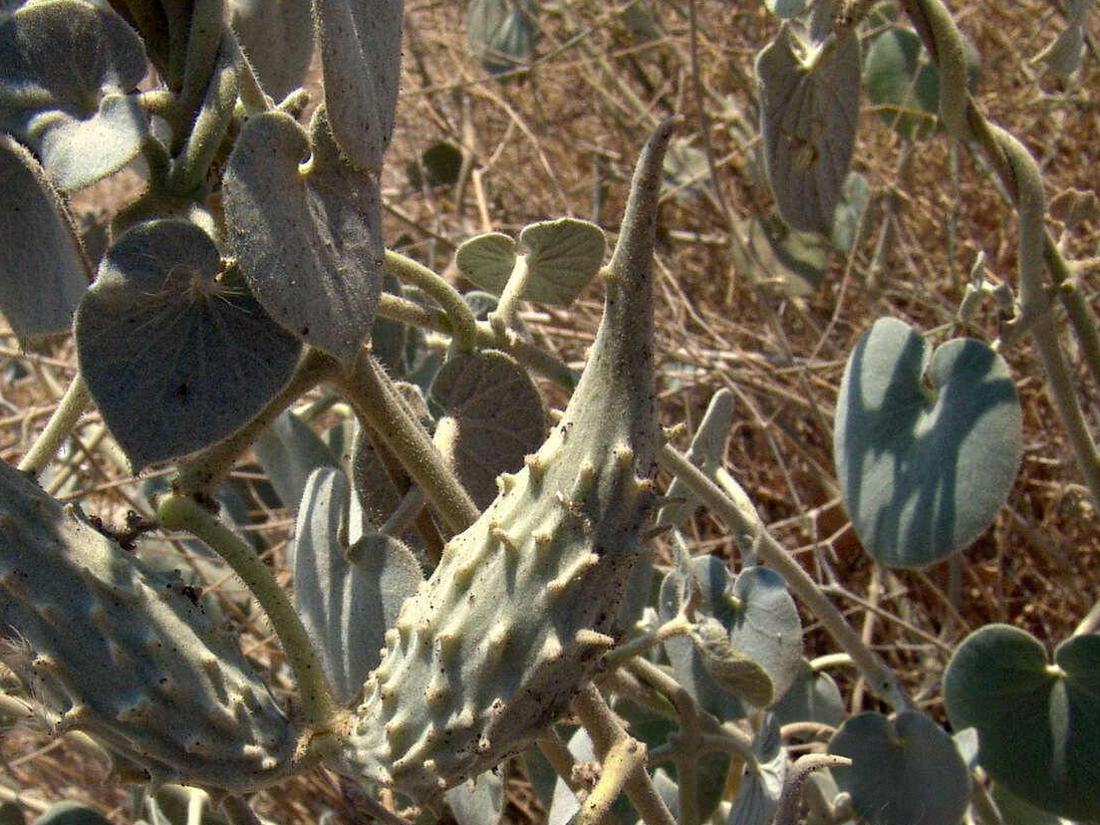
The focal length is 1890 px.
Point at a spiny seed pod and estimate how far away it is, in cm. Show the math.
Position in the image: (529, 560)
Edge pixels: (418, 794), (670, 128)
Size in pixels = √((670 - 418)² + (794 - 128)²) = 712 px
True size ≈ 7.7 cm
Depth = focal length · true size / size in pixels = 1890 · 7.7 / 712 = 20.4 cm
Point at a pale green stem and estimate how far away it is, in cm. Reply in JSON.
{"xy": [654, 813], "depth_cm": 25.6}
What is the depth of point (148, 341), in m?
0.201
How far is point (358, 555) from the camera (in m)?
0.237
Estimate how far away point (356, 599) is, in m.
0.235
